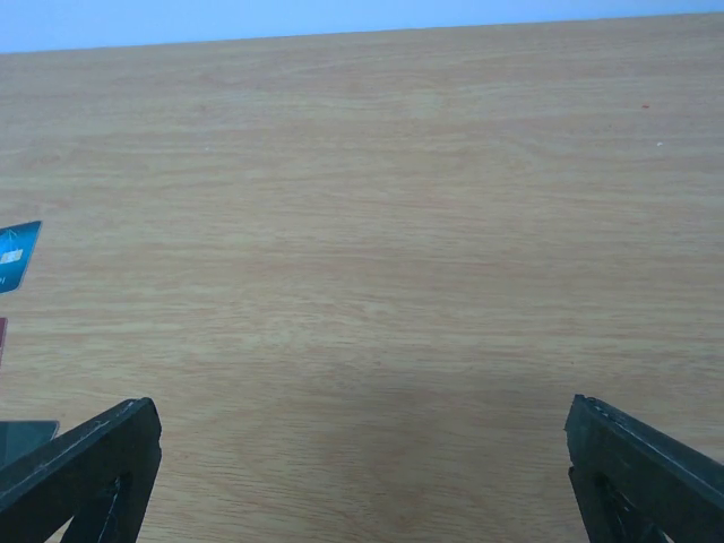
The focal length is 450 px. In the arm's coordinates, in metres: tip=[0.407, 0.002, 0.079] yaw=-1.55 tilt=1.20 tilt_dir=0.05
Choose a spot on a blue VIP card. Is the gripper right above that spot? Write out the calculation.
Blue VIP card: at (18, 238)
Going straight down, the gripper lands at: (375, 510)
Error right in the picture ≈ -0.198 m
Error up in the picture ≈ 0.139 m
Picture right, in the arm's axes = (cos(yaw), sin(yaw)) = (cos(-1.55), sin(-1.55)) = (0.021, -1.000)
Picture up, in the arm's axes = (-sin(yaw), cos(yaw)) = (1.000, 0.021)
Move = error right × picture right + error up × picture up = -0.198 × (0.021, -1.000) + 0.139 × (1.000, 0.021) = (0.135, 0.201) m
New position = tip + move = (0.407, 0.002) + (0.135, 0.201) = (0.542, 0.203) m
Distance to move = √(0.135² + 0.201²) = 0.242 m
Lined up (within 0.02 m)? 0.242 ≥ 0.02, so no
